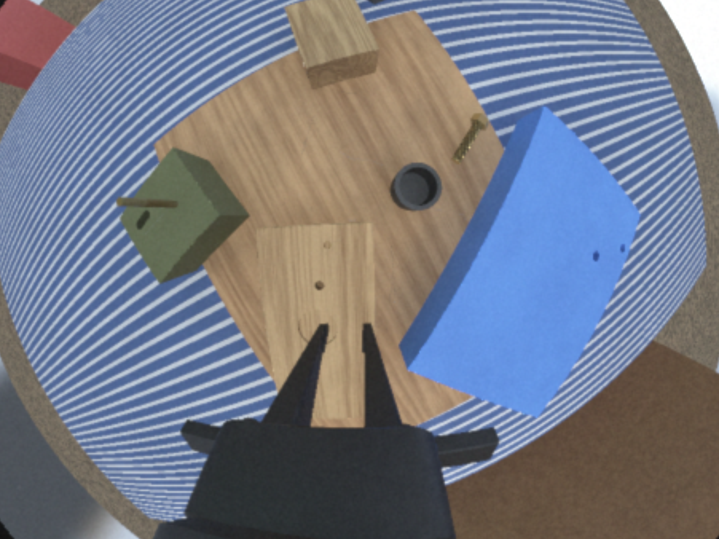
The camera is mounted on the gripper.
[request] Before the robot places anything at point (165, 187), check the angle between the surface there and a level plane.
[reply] ~0 degrees.
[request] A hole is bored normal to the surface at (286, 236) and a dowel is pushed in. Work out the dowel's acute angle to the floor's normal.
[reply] ~0 degrees.
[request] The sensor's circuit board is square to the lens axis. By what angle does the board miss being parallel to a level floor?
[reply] ~10 degrees.
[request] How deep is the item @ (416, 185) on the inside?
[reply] ~2.1 cm.
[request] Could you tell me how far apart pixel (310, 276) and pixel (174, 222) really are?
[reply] ~9.2 cm.
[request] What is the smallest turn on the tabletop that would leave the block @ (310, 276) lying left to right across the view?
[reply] ~88 degrees.
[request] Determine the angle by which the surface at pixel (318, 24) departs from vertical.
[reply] ~90 degrees.
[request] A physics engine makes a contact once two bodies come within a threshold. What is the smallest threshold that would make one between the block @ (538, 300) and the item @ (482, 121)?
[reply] ~2.3 cm.
